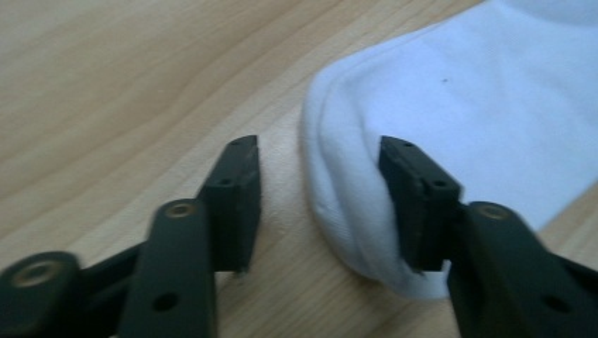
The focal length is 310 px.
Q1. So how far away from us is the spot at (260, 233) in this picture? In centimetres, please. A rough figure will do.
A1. 11 cm

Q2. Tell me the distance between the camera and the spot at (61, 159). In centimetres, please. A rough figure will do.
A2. 11 cm

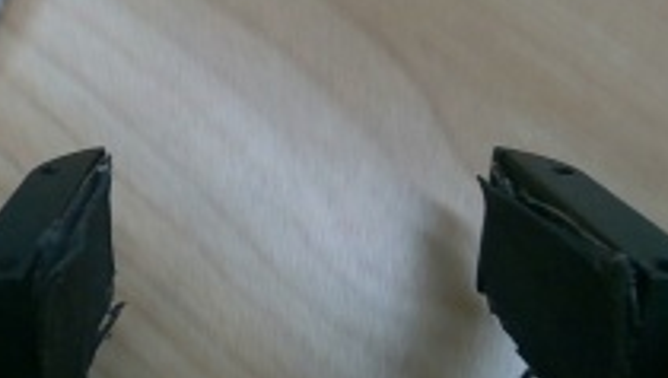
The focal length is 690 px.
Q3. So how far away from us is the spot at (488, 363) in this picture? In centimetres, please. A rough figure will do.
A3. 12 cm

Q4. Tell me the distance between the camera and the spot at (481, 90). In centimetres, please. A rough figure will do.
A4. 13 cm

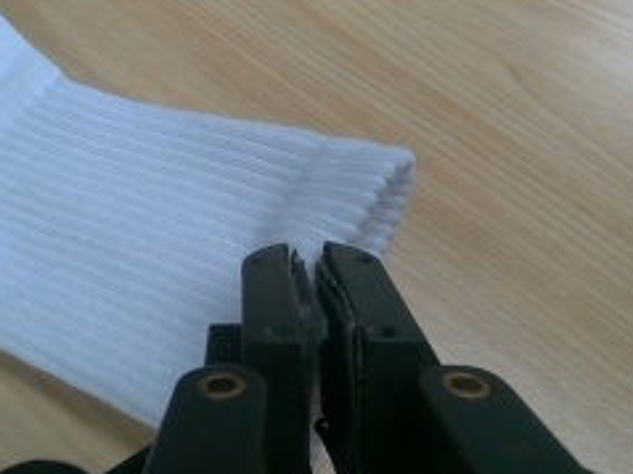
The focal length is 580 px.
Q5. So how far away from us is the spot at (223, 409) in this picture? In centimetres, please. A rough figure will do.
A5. 7 cm

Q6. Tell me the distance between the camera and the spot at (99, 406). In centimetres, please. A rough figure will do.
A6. 14 cm

